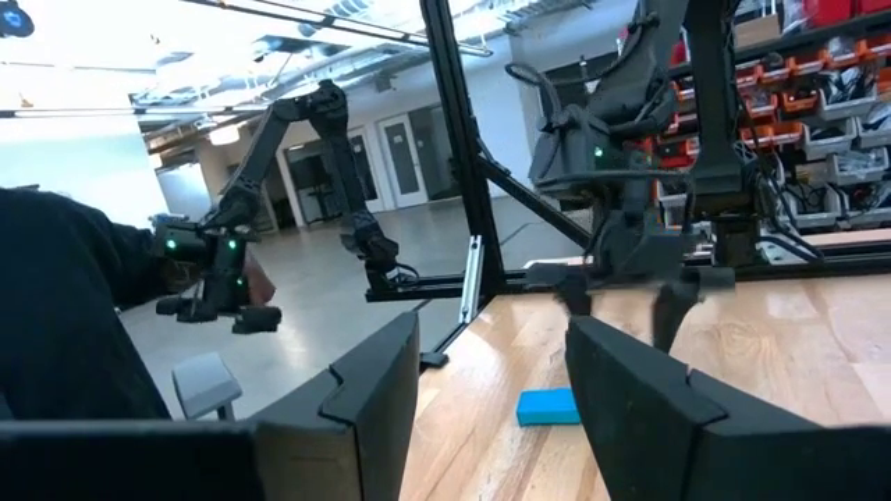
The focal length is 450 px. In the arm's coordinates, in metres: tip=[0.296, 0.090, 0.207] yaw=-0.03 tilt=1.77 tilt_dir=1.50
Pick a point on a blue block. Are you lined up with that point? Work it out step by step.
Blue block: at (546, 405)
Where the gripper would land if lowered straight down: below the picture
Gap right in the picture ≈ 0.042 m
Gap up in the picture ≈ 0.271 m
Picture right, in the arm's axes = (cos(yaw), sin(yaw)) = (cos(-0.03), sin(-0.03)) = (1.000, -0.030)
Picture up, in the arm's axes = (-sin(yaw), cos(yaw)) = (0.030, 1.000)
Move = gap right × picture right + gap up × picture up = 0.042 × (1.000, -0.030) + 0.271 × (0.030, 1.000) = (0.050, 0.270) m
New position = tip + move = (0.296, 0.090) + (0.050, 0.270) = (0.346, 0.360) m
Distance to move = √(0.050² + 0.270²) = 0.275 m
Lined up (within 0.02 m)? 0.275 ≥ 0.02, so no
